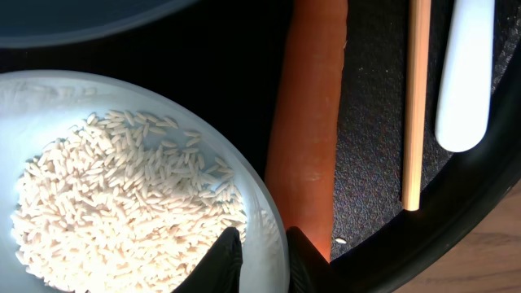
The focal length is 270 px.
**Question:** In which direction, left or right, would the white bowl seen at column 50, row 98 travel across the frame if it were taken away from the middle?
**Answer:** left

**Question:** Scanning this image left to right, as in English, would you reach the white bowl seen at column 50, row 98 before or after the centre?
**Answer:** before

